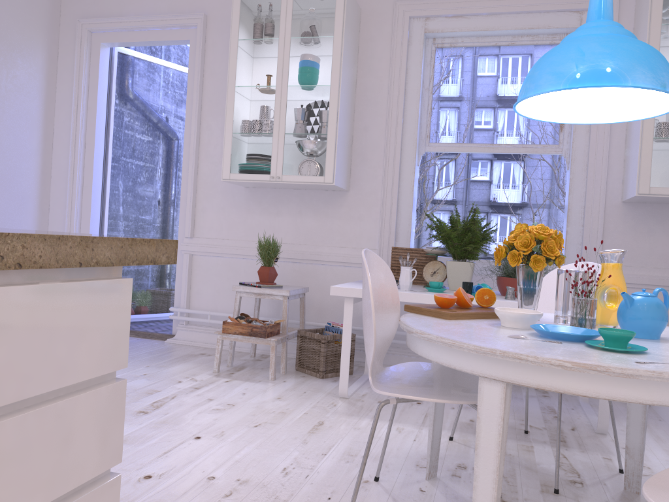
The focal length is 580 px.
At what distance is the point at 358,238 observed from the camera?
4159mm

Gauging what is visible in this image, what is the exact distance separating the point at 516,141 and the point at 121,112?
3343 mm

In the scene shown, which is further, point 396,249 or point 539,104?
point 396,249

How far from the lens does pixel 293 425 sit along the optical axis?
8.81ft

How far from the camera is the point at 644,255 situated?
3657mm

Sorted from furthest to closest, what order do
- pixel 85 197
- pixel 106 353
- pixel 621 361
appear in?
pixel 85 197 → pixel 621 361 → pixel 106 353

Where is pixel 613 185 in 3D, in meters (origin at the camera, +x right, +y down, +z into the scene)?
(1.79, -0.42, 3.71)

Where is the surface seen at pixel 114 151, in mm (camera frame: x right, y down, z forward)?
(-1921, -865, 5063)

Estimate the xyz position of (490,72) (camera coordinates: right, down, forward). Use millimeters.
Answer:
(1092, -1248, 4061)

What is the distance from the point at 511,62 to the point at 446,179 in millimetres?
3294

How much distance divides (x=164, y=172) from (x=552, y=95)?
156 inches

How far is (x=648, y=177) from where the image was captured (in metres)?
3.30

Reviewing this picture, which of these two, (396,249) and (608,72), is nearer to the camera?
(608,72)

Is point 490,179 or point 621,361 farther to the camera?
point 490,179

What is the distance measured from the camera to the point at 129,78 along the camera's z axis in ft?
16.8

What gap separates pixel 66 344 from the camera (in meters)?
0.80

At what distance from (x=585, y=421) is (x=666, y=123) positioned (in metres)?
1.72

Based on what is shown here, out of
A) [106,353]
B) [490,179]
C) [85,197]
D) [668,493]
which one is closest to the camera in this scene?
[106,353]

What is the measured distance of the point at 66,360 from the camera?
806 millimetres

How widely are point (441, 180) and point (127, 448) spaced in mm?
5726

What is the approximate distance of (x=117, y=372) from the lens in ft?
11.3

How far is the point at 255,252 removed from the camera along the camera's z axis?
14.3 feet

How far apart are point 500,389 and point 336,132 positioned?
106 inches
